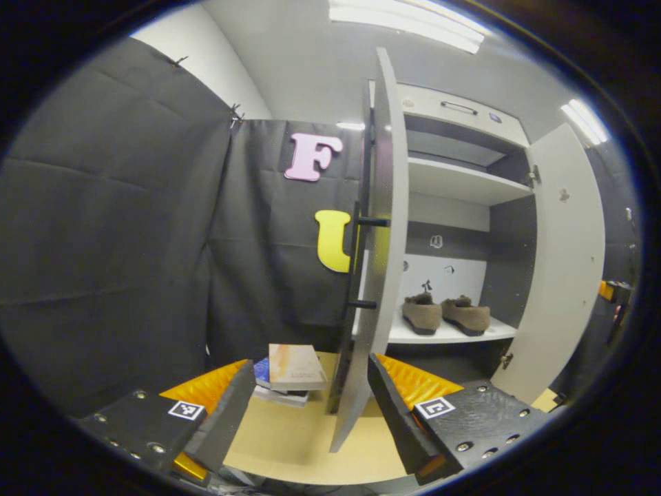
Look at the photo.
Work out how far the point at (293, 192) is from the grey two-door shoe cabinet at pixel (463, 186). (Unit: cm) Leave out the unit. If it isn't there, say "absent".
81.5
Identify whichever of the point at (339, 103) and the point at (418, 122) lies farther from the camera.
point at (339, 103)
